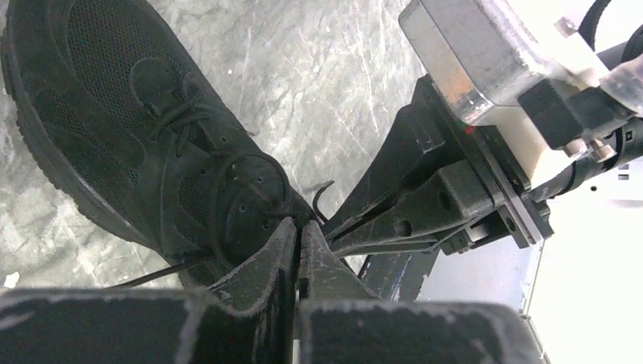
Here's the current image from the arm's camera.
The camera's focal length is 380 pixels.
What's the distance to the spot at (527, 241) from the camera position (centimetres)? 14.1 cm.
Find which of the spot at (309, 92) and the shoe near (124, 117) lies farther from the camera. It would be the spot at (309, 92).
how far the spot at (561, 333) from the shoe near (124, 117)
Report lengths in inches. I'd say 43.0 in.
